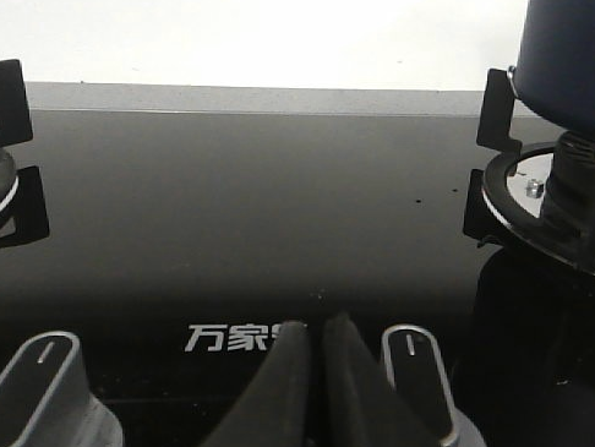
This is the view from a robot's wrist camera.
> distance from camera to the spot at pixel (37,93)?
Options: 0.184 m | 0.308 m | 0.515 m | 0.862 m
0.515 m
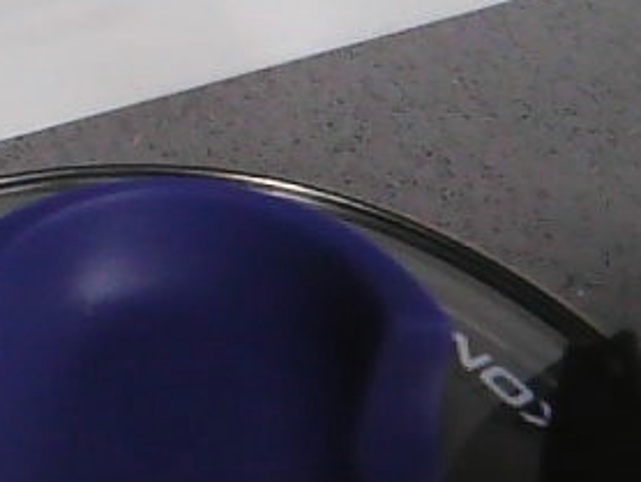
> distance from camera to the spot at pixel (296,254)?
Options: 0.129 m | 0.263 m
0.129 m
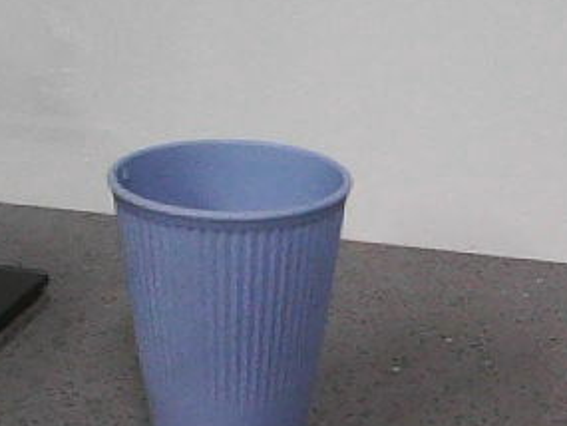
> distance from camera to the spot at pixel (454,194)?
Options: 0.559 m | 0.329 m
0.559 m
